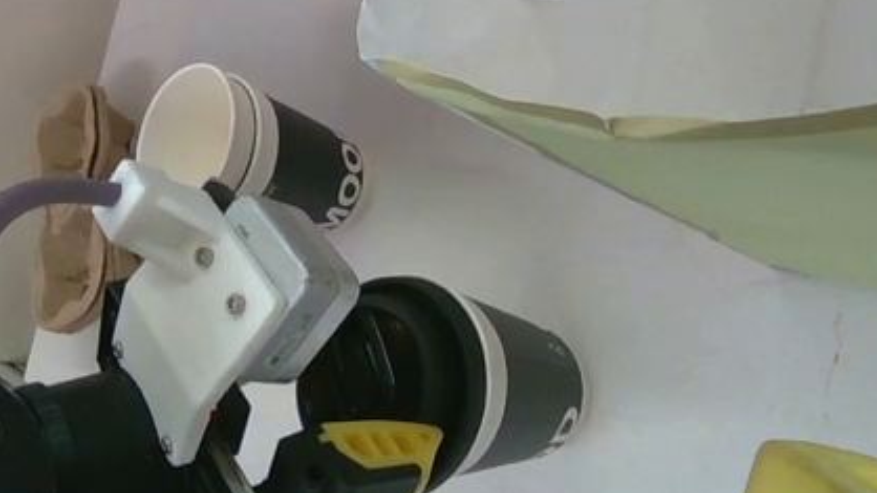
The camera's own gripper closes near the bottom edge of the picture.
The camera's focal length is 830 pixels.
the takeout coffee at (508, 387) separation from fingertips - 0.25 metres
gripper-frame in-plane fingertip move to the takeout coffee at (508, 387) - 0.07 metres right, 0.15 metres down
